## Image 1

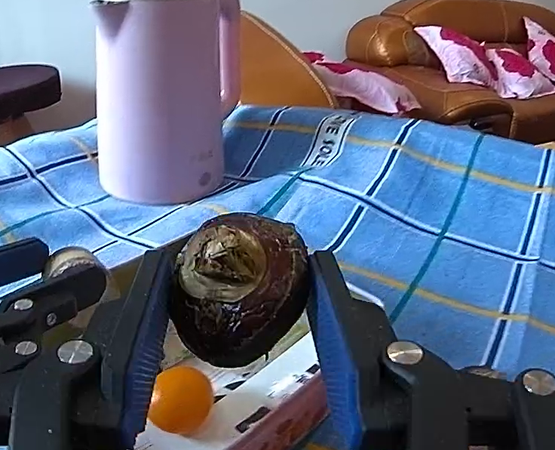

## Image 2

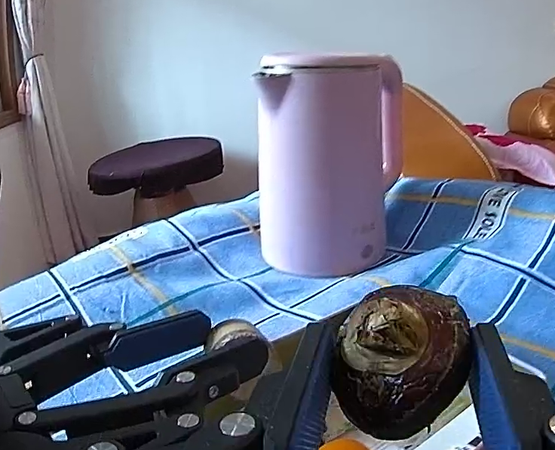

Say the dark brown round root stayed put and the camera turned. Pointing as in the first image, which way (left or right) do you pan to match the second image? left
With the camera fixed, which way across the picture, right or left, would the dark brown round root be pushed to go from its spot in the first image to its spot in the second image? right
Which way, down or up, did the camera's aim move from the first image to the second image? up
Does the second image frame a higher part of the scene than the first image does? yes
